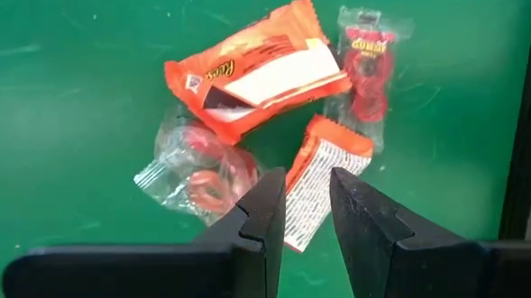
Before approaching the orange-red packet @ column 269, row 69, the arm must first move 0.8 inches left and 1.3 inches up.
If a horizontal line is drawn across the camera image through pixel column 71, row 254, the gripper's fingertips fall above it.
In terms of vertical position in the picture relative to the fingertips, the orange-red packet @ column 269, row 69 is further up.
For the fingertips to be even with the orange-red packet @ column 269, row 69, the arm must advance 2.1 inches.
